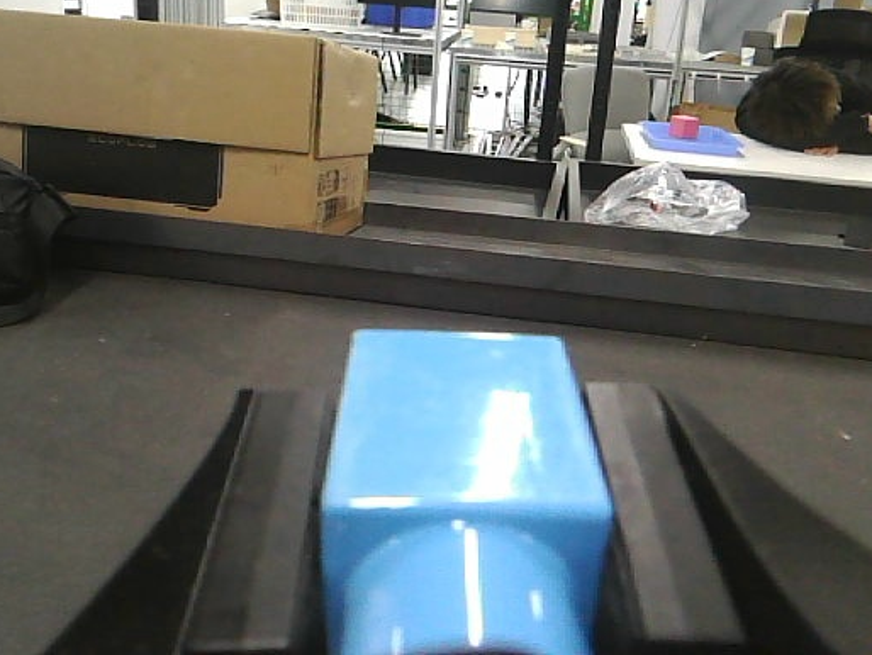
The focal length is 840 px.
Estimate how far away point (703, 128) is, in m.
2.231
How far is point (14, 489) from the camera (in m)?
0.586
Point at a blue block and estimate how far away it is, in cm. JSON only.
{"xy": [469, 470], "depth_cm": 8.7}
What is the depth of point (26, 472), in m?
0.605
